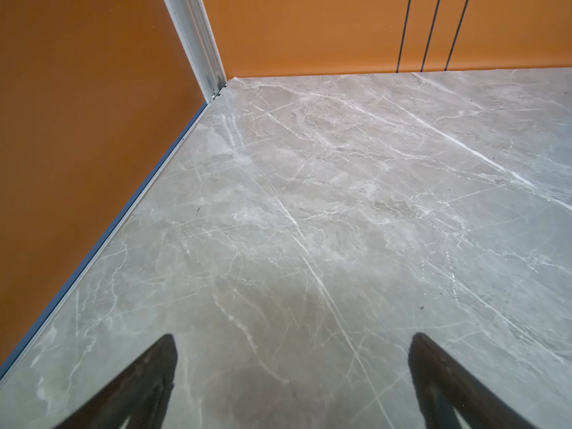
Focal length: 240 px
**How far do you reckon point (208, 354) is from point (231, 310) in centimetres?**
3.1 cm

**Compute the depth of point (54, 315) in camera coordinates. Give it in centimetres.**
22.3 cm

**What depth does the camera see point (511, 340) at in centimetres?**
15.1 cm

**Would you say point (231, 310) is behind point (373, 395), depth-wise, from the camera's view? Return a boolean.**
true

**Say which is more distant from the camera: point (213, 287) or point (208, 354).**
point (213, 287)

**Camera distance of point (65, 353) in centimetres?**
19.7 cm

